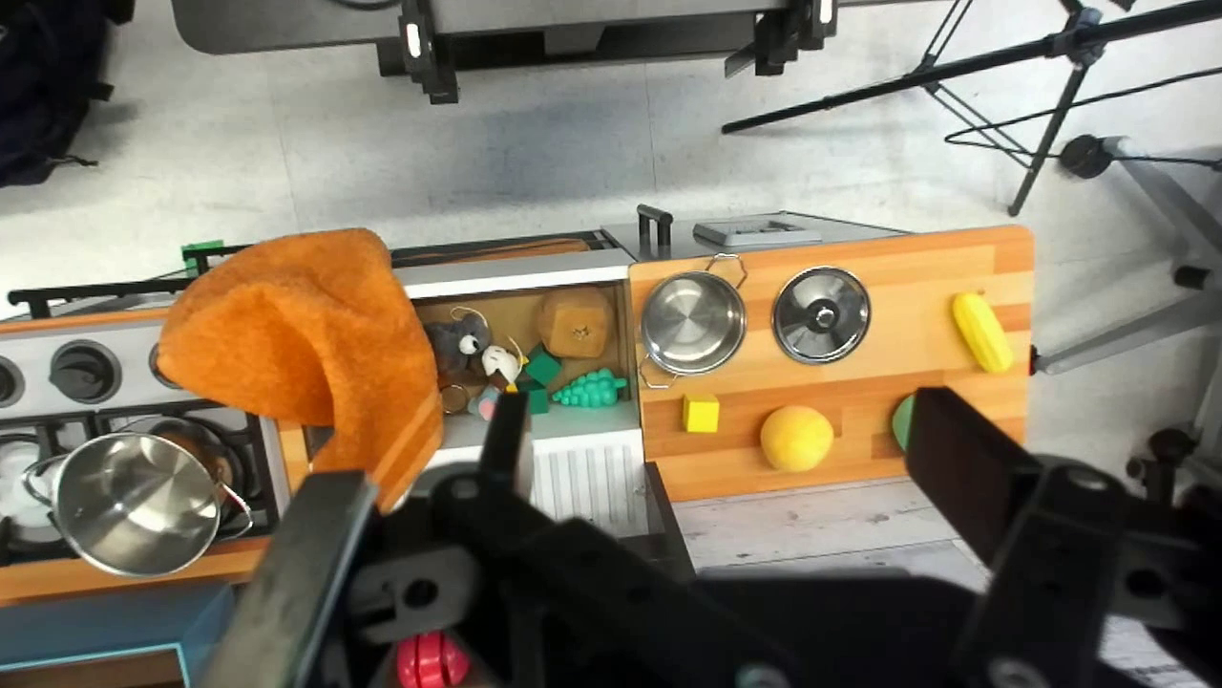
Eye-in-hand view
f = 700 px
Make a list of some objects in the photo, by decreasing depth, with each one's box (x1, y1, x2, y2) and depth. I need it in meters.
green grape toy: [552, 368, 627, 408]; 0.746 m
green cube: [523, 343, 561, 387]; 0.744 m
gray plush toy: [424, 312, 492, 376]; 0.727 m
brown wooden block: [537, 288, 613, 358]; 0.706 m
yellow cube: [683, 394, 720, 433]; 0.667 m
stainless steel pot: [641, 253, 748, 383]; 0.667 m
yellow corn toy: [952, 292, 1014, 374]; 0.660 m
yellow round fruit: [761, 405, 833, 472]; 0.659 m
stainless steel pot: [25, 419, 253, 577]; 0.639 m
orange cloth: [158, 229, 442, 510]; 0.621 m

